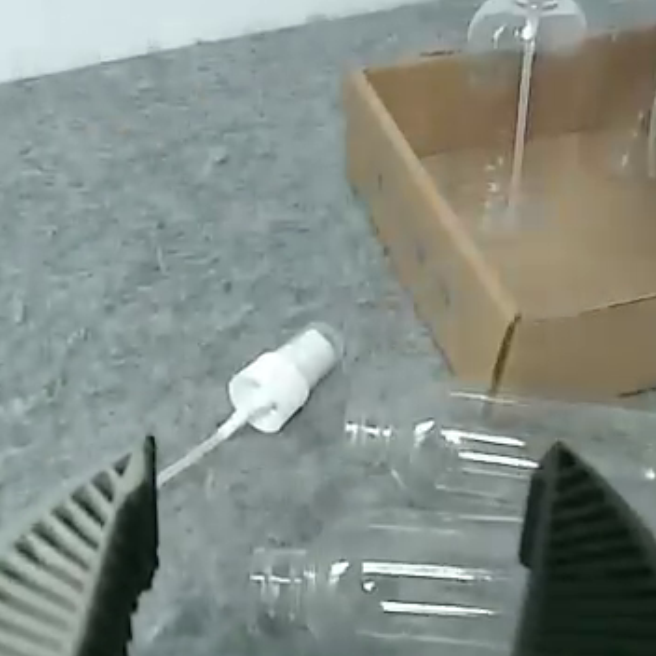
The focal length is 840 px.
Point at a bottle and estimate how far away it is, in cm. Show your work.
Location: (405, 578)
Edge pixels: (384, 651), (388, 512)
Span in the image = sqrt((388 - 384)**2 + (651 - 512)**2) = 139 px
Actual span ~ 3.9 cm
Distance from the camera = focal length * actual span / span in the image = 840 * 3.9 / 139 = 23.6 cm
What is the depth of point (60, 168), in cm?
34.0
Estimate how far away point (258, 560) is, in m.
0.234
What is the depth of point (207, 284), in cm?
29.5
